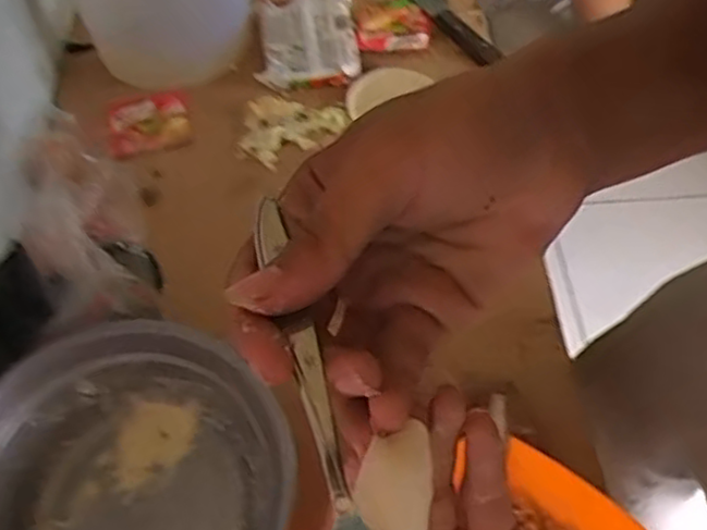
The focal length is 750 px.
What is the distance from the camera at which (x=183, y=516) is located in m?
0.552

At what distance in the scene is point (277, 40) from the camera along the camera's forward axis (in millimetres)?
788

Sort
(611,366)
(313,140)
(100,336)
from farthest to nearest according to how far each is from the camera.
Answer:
(313,140)
(611,366)
(100,336)

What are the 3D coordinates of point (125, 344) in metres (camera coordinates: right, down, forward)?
(-0.174, 0.061, 0.568)

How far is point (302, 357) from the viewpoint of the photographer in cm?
23.6

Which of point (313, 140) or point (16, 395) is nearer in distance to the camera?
point (16, 395)

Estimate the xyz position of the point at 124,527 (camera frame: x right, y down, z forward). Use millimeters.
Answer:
(-170, 195, 554)

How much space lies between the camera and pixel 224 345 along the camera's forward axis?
0.541 meters

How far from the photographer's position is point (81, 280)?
629 millimetres

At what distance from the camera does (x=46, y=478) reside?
575mm

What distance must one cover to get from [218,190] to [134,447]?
0.886 ft

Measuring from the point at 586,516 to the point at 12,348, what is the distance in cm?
45.1

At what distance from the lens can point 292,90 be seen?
0.786 metres

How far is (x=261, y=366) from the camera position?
0.727 feet

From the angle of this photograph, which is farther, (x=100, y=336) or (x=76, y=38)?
(x=76, y=38)

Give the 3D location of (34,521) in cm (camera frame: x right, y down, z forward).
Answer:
(-24.1, 19.4, 56.1)

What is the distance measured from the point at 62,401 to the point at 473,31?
1.848 feet

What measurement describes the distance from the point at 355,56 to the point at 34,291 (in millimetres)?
391

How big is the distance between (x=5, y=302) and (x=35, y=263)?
4.1cm

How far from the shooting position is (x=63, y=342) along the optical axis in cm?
55.4

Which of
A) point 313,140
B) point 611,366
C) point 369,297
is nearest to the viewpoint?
point 369,297

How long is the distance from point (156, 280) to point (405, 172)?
0.500 m

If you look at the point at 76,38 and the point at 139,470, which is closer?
the point at 139,470
